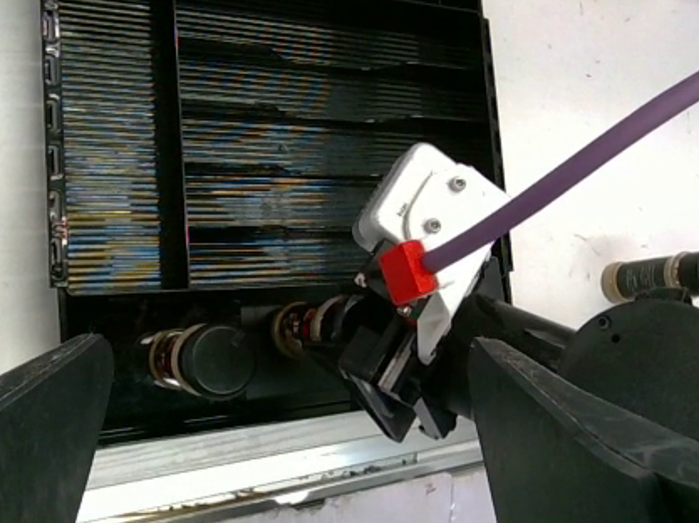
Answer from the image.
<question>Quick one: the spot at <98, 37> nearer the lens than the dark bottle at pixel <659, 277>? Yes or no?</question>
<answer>yes</answer>
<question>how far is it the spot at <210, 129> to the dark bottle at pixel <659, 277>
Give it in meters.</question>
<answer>0.394 m</answer>
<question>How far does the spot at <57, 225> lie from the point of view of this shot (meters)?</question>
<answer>0.365 m</answer>
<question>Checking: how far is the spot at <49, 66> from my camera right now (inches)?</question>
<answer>14.7 in</answer>
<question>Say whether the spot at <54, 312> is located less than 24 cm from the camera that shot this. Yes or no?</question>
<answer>no</answer>
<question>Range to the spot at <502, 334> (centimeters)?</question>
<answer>28.7 cm</answer>
